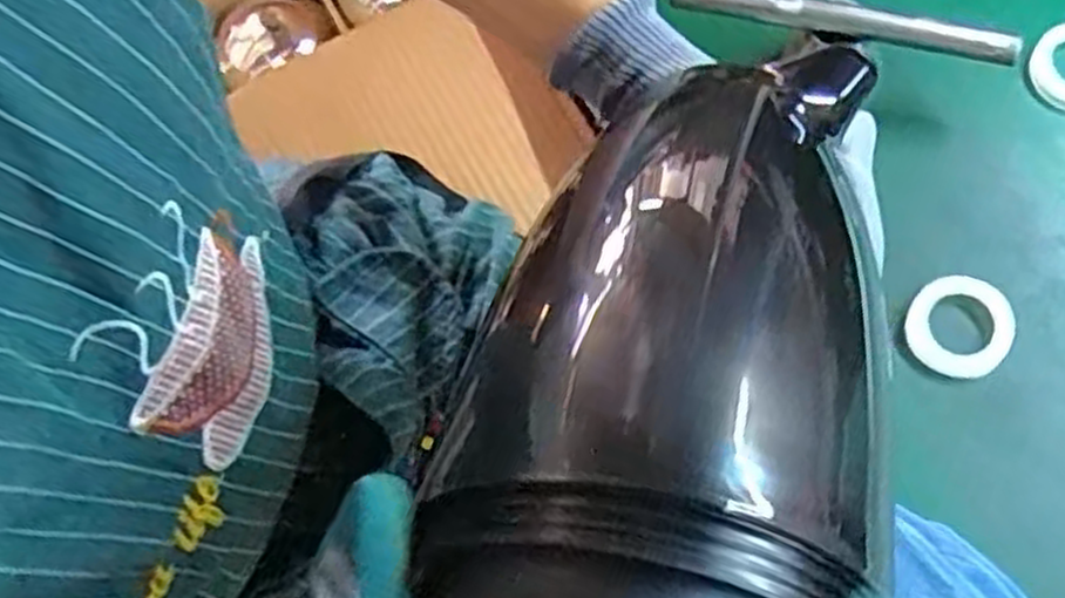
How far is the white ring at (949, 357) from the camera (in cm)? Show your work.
Edge pixels: (901, 327), (1016, 327)
Actual span ≈ 6.6 cm
Apparent span = 1016 − 901 = 115 px
Focal length ≈ 940 px
Depth = focal length × actual span / apparent span = 940 × 6.6 / 115 = 53.9 cm
